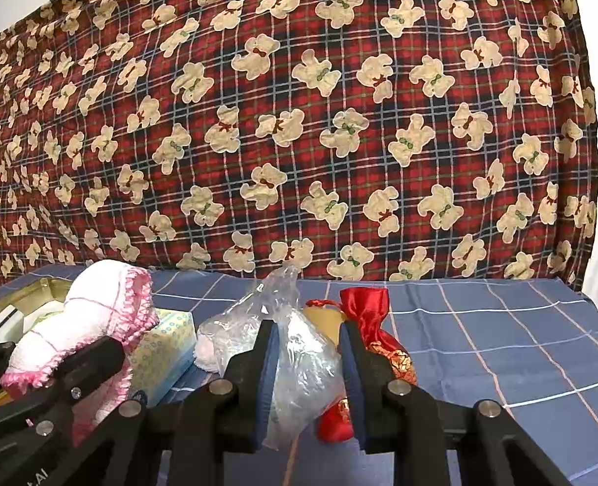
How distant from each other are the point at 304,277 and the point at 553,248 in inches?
18.62

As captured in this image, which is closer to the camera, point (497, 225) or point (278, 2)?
point (278, 2)

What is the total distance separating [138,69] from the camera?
420mm

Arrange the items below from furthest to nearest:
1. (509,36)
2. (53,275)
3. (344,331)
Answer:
(53,275) → (509,36) → (344,331)

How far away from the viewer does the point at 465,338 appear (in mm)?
296

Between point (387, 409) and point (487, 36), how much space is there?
1.803ft

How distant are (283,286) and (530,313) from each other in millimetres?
383

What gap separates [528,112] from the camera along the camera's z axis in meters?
0.368

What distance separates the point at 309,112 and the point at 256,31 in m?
0.160

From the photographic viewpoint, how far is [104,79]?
436mm

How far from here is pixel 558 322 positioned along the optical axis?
11.23 inches

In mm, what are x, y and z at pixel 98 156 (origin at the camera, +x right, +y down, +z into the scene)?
(-380, -165, 465)

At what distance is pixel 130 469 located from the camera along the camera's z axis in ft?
0.146

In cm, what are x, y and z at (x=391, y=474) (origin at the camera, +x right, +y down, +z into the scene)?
(5.9, 15.1, 14.8)

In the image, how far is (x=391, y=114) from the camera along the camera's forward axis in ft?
1.358

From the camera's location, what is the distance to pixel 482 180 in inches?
16.01

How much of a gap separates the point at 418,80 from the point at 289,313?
0.430 meters

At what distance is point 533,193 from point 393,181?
0.846 feet

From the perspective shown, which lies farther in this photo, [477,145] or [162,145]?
[162,145]

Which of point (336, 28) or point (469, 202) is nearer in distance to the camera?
point (336, 28)

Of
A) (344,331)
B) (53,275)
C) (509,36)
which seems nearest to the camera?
(344,331)

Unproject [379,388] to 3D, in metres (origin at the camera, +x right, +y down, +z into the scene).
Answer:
(0.023, 0.041, 0.077)

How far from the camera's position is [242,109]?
42.5 cm
